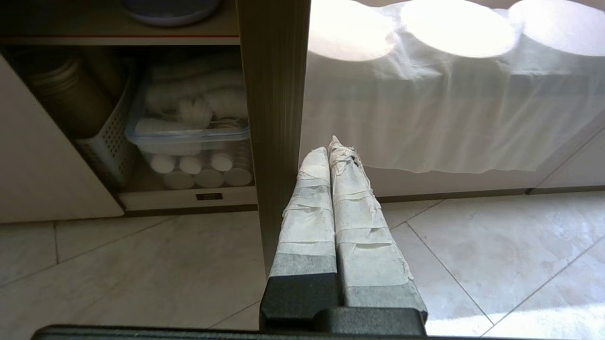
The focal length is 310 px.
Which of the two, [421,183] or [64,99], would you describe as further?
[421,183]

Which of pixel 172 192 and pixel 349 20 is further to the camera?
pixel 172 192

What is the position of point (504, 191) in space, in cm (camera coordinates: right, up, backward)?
(67.5, -6.2, -101.2)

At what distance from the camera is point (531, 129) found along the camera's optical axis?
2.399 feet

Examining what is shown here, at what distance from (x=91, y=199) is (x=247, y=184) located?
39.1 cm

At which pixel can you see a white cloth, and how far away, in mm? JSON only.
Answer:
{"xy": [449, 108], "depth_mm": 663}

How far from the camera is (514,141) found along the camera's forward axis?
0.756 meters

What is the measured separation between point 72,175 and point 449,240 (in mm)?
1018

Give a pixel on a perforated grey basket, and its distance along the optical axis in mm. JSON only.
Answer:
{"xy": [106, 147], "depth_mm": 750}

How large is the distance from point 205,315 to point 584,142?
111.8 centimetres

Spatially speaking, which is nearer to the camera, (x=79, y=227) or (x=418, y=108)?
(x=418, y=108)

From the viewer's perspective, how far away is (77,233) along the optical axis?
85.2 centimetres

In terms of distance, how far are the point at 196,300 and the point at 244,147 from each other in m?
0.402

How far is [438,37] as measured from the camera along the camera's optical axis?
638 millimetres

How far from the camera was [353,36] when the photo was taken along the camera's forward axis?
0.621 metres

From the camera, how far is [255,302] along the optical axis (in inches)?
30.13

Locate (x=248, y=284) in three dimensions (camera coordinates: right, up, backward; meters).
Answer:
(-0.146, -0.292, -0.793)

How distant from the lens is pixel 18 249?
81.1 cm

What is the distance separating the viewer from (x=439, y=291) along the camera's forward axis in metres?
0.816
